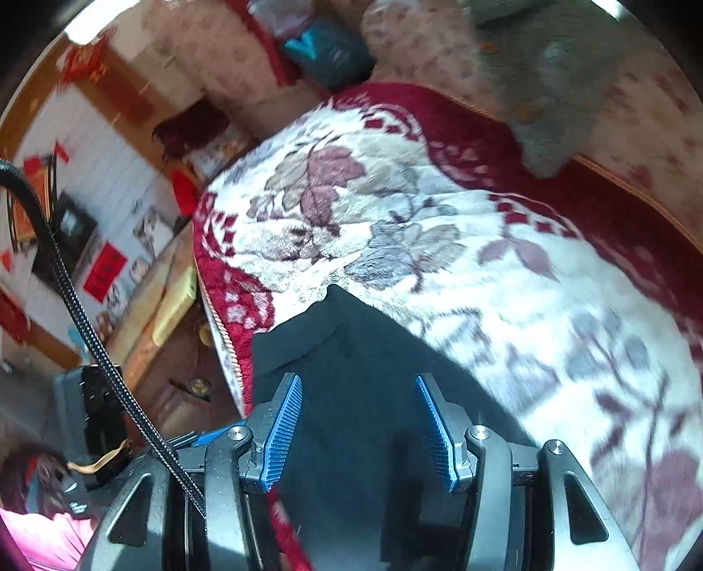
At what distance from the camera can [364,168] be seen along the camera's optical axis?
34.3 centimetres

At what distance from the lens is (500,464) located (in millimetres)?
60

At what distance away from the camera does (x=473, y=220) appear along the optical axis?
273 millimetres

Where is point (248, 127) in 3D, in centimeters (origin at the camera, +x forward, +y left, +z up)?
(109.7, 54.6, 96.4)

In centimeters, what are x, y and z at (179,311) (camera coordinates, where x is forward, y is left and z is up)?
(54.2, 40.9, 0.2)

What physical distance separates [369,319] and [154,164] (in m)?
1.813

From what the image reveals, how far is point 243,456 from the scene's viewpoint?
69mm

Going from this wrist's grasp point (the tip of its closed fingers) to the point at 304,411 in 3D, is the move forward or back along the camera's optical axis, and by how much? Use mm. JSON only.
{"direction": "forward", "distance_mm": 57}

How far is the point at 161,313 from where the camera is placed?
1.928ft

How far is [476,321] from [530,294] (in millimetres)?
53

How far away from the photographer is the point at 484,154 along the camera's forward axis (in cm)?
30.4

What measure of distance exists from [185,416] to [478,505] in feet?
3.069

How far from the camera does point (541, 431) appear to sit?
0.125 m

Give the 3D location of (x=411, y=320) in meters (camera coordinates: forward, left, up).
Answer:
(0.225, -0.048, -0.007)

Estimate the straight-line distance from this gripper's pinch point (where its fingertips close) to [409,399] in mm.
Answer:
44

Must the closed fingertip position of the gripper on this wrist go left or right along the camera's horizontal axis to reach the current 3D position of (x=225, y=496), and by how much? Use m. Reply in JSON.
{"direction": "left", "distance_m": 0.034}

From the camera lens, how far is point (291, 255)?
0.357 m

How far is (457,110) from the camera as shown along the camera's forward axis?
1.036 feet

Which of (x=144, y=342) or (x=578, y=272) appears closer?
(x=578, y=272)

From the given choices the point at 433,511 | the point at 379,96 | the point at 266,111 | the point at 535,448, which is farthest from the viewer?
the point at 266,111

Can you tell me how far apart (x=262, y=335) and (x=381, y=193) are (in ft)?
0.808

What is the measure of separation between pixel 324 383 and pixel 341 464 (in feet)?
0.195

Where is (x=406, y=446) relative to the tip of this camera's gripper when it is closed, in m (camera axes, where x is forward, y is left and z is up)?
(0.014, -0.029, -0.042)

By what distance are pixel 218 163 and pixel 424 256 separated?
4.160 ft

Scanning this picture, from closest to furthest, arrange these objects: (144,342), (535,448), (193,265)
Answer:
(535,448)
(144,342)
(193,265)

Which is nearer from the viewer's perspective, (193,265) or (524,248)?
(524,248)

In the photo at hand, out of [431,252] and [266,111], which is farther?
[266,111]
